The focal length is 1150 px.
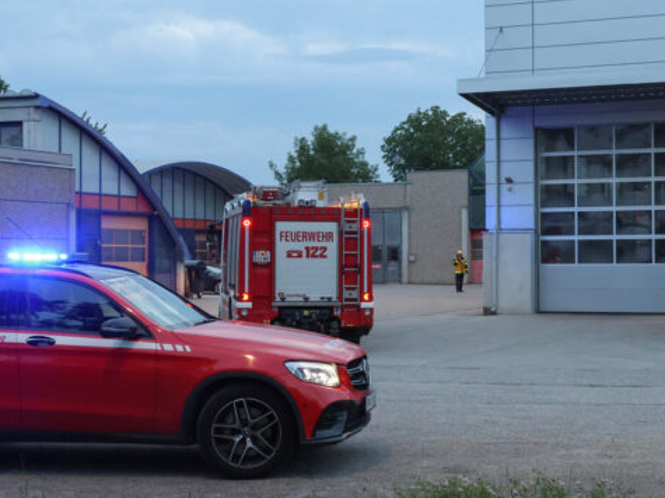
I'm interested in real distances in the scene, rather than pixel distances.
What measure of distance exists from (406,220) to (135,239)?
2493cm

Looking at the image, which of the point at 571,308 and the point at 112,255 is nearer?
the point at 571,308

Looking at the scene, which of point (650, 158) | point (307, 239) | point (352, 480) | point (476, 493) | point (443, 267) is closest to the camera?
point (476, 493)

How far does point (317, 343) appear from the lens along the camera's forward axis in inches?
356

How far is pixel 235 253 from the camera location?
809 inches

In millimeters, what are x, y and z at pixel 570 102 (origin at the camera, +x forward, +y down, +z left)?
(32516, -4169, -6784)

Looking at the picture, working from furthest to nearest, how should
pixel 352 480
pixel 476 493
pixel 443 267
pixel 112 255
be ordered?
1. pixel 443 267
2. pixel 112 255
3. pixel 352 480
4. pixel 476 493

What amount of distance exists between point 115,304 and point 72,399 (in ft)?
2.60

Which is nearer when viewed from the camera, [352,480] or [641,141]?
[352,480]

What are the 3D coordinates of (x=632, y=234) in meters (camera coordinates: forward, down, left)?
(32.33, -0.42, -8.50)

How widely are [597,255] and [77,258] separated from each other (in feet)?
75.9

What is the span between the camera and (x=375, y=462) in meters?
9.05

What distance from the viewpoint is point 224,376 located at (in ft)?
27.8

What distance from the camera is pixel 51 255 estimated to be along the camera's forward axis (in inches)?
385

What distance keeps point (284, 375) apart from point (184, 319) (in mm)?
1380

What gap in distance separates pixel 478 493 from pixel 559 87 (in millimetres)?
24576

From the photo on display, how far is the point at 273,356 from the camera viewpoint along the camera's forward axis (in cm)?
854

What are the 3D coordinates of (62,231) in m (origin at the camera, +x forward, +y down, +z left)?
(38.56, -0.59, 9.04)

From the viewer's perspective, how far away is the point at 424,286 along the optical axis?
65599 mm

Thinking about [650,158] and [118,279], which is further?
[650,158]

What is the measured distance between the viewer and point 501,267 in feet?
109

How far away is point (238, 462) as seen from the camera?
8.41 meters

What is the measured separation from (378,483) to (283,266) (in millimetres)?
12005
